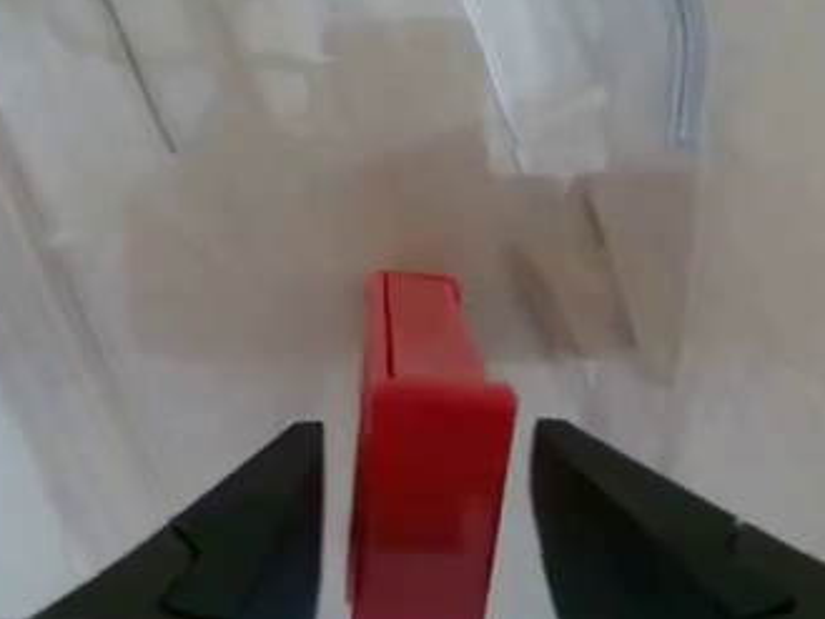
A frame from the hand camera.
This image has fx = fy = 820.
what in-plane offset gets the end effector aligned with the red block in the wrist cam view -> Left 0.1 inches / up 0.5 inches
